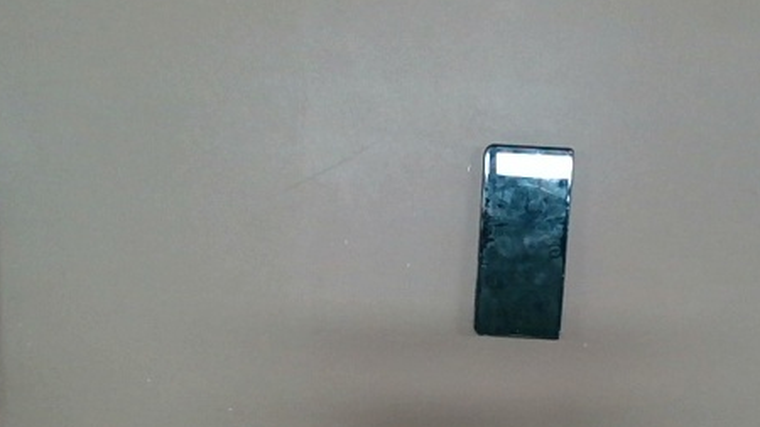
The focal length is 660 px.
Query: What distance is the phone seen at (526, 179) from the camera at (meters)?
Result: Close to 0.530 m.
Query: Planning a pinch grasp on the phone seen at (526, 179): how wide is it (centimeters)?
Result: Just about 7.0 cm.
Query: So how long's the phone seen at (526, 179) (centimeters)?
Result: 15.6 cm or so.
